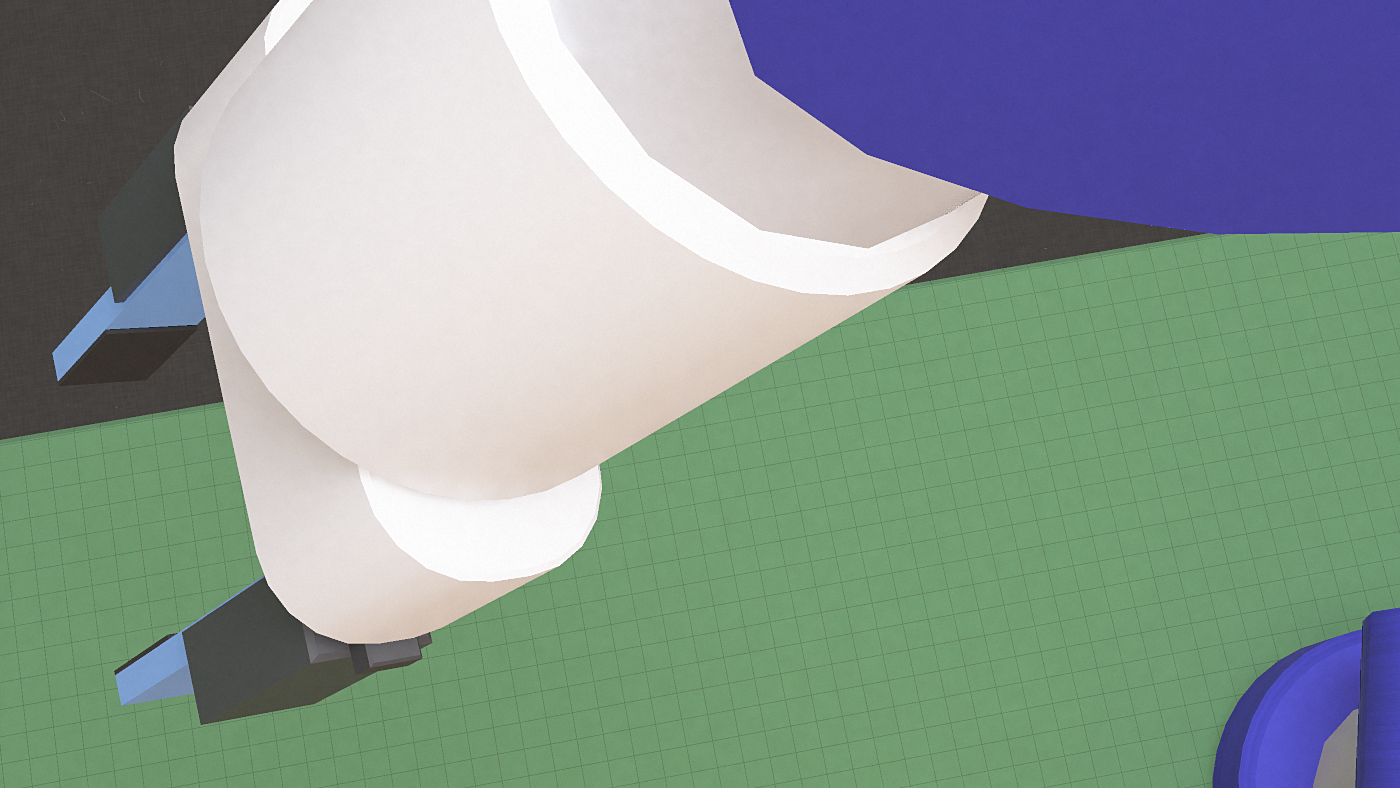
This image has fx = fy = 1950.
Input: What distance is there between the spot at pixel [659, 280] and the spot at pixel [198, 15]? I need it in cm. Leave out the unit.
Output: 148.9
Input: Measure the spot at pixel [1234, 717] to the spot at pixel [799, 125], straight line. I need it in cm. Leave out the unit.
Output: 49.2
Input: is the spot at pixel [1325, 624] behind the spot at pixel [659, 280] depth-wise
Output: yes
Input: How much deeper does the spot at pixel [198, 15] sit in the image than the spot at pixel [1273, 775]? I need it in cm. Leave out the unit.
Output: 100.1
